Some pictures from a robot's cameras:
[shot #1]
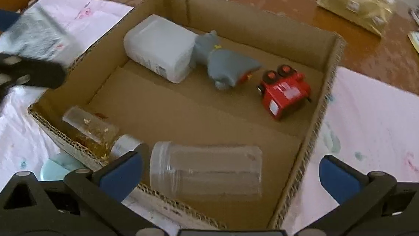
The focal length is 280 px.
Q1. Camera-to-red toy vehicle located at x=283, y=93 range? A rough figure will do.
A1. About 28 centimetres.

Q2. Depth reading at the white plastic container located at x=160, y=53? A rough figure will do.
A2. About 30 centimetres.

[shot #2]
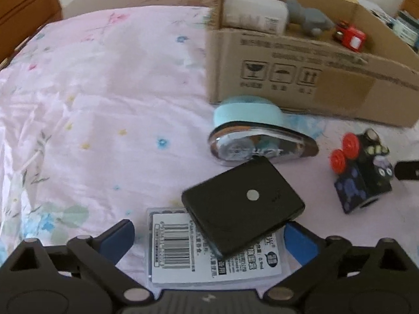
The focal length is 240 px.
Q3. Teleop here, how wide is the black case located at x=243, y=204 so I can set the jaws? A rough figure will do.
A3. About 7 centimetres.

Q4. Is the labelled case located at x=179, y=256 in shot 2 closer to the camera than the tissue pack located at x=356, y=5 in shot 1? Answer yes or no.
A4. Yes.

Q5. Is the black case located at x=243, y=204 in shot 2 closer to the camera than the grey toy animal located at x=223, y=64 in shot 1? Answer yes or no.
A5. Yes.

